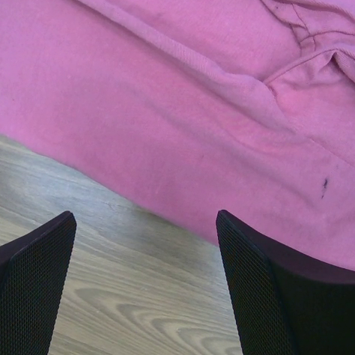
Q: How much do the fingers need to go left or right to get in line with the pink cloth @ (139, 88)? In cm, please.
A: 0.5 cm to the left
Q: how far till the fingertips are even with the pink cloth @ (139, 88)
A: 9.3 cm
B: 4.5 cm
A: A
